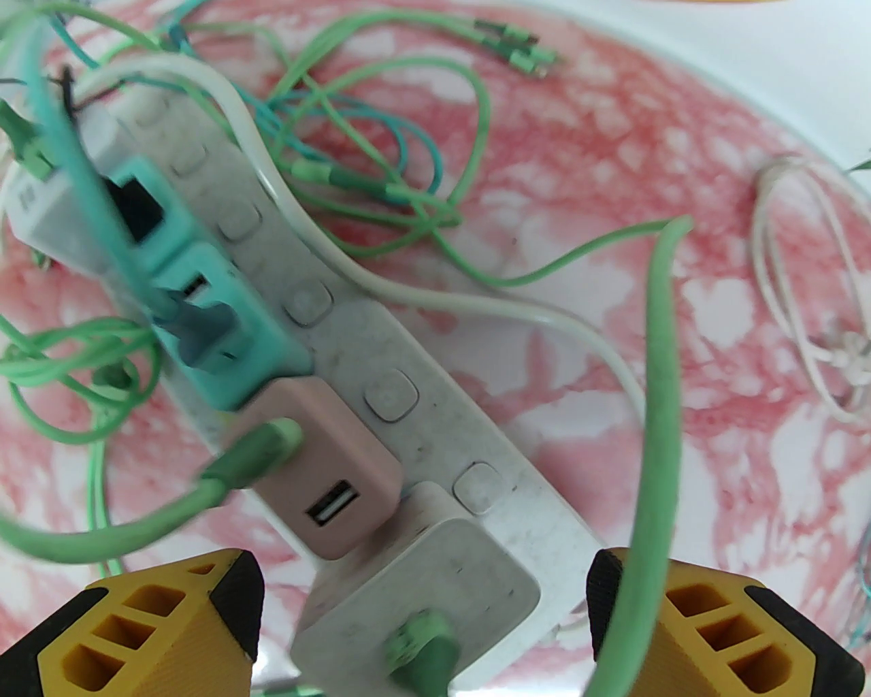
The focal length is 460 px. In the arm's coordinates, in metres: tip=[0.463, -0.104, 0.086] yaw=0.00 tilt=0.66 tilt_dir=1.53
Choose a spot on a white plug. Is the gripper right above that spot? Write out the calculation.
White plug: pixel (443, 564)
Going straight down, the gripper lands at: (398, 562)
Error right in the image ≈ 0.009 m
Error up in the image ≈ 0.001 m
Image right, in the arm's axes = (cos(yaw), sin(yaw)) = (cos(0.00), sin(0.00)) = (1.000, 0.000)
Image up, in the arm's axes = (-sin(yaw), cos(yaw)) = (0.000, 1.000)
Move = error right × image right + error up × image up = 0.009 × (1.000, 0.000) + 0.001 × (0.000, 1.000) = (0.009, 0.001) m
New position = tip + move = (0.463, -0.104) + (0.009, 0.001) = (0.472, -0.103) m
Distance to move = √(0.009² + 0.001²) = 0.009 m
Lined up (within 0.02 m)? 0.009 < 0.02, so yes
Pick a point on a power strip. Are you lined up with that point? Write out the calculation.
Power strip: pixel (449, 423)
Going straight down, the gripper lands at: (398, 562)
Error right in the image ≈ 0.019 m
Error up in the image ≈ 0.032 m
Image right, in the arm's axes = (cos(yaw), sin(yaw)) = (cos(0.00), sin(0.00)) = (1.000, 0.000)
Image up, in the arm's axes = (-sin(yaw), cos(yaw)) = (0.000, 1.000)
Move = error right × image right + error up × image up = 0.019 × (1.000, 0.000) + 0.032 × (0.000, 1.000) = (0.019, 0.032) m
New position = tip + move = (0.463, -0.104) + (0.019, 0.032) = (0.482, -0.072) m
Distance to move = √(0.019² + 0.032²) = 0.037 m
Lined up (within 0.02 m)? 0.037 ≥ 0.02, so no
